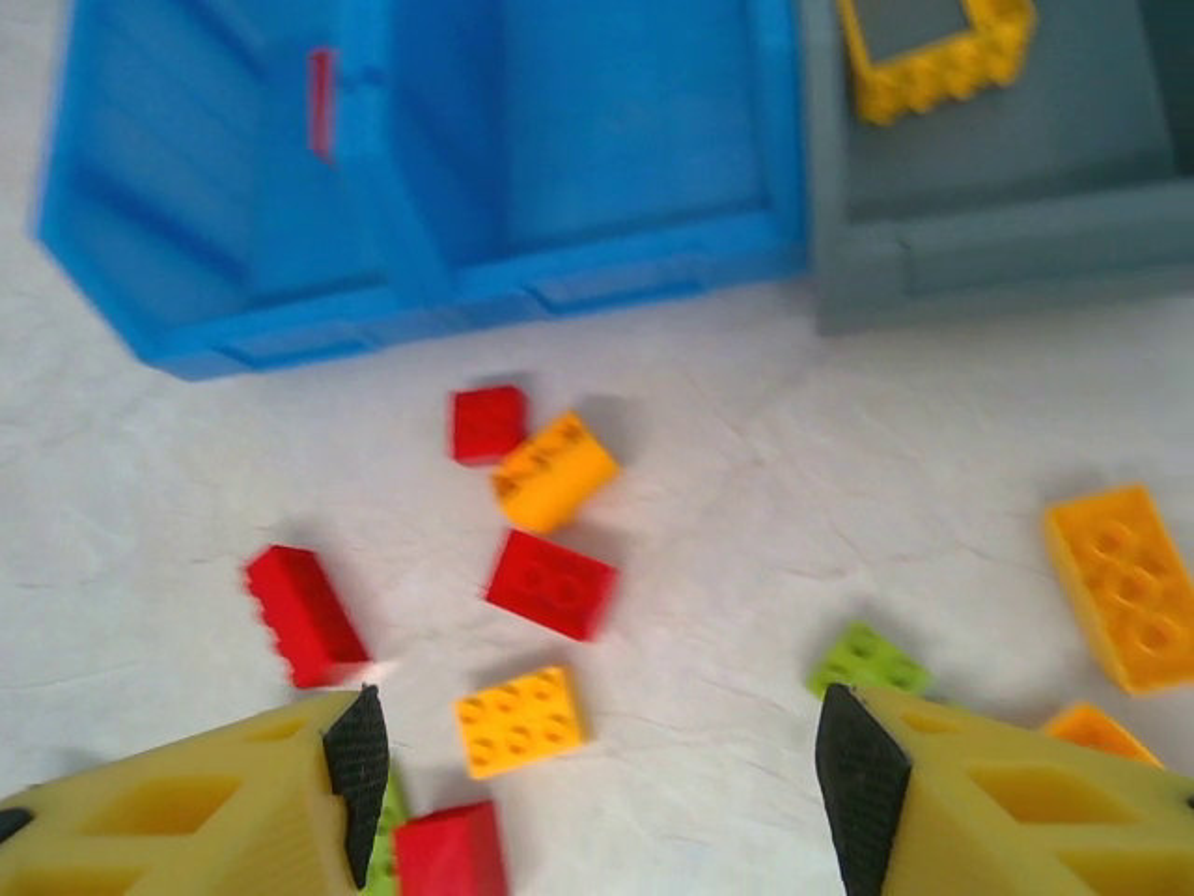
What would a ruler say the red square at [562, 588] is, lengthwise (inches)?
~1.9 in.
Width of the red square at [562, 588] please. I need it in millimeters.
~32 mm.
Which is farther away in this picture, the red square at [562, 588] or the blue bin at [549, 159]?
The blue bin.
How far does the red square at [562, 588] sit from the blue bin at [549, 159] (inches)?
~8.5 in.
